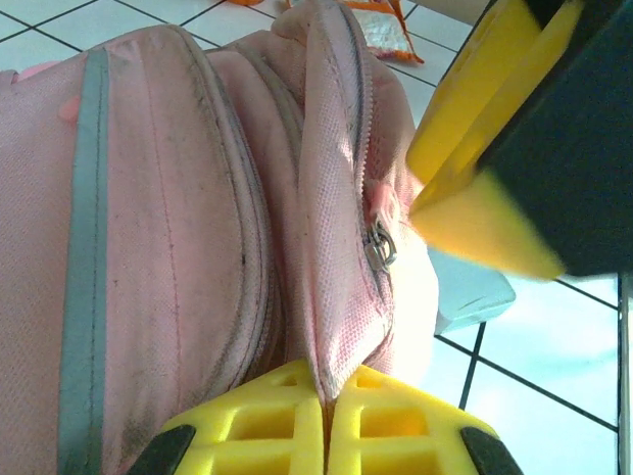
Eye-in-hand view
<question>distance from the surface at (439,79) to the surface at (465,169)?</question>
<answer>0.441m</answer>
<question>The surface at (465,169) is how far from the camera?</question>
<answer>0.089m</answer>
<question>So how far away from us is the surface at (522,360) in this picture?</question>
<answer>0.278m</answer>
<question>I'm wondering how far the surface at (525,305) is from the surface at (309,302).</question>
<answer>0.278m</answer>
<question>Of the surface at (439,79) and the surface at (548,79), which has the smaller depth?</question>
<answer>the surface at (548,79)</answer>
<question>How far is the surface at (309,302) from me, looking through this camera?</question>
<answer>0.080m</answer>
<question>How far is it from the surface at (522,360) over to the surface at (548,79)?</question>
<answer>0.257m</answer>
